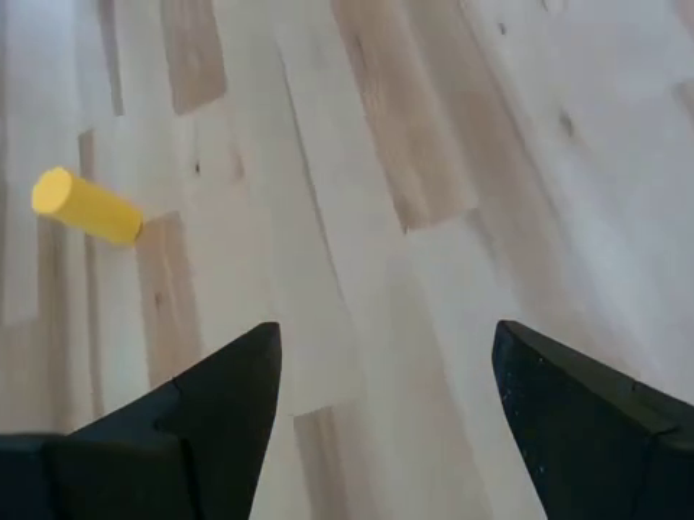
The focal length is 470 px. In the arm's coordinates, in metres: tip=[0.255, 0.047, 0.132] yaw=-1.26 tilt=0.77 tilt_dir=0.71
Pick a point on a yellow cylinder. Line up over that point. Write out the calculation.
Yellow cylinder: at (71, 201)
Going straight down, the gripper lands at: (461, 391)
Offset right in the image ≈ -0.208 m
Offset up in the image ≈ 0.107 m
Image right, in the arm's axes = (cos(yaw), sin(yaw)) = (cos(-1.26), sin(-1.26)) = (0.306, -0.952)
Image up, in the arm's axes = (-sin(yaw), cos(yaw)) = (0.952, 0.306)
Move = offset right · image right + offset up · image up = -0.208 · (0.306, -0.952) + 0.107 · (0.952, 0.306) = (0.038, 0.231) m
New position = tip + move = (0.255, 0.047) + (0.038, 0.231) = (0.293, 0.278) m
Distance to move = √(0.038² + 0.231²) = 0.234 m
Lined up before moving (within 0.02 m)? 0.234 ≥ 0.02, so no
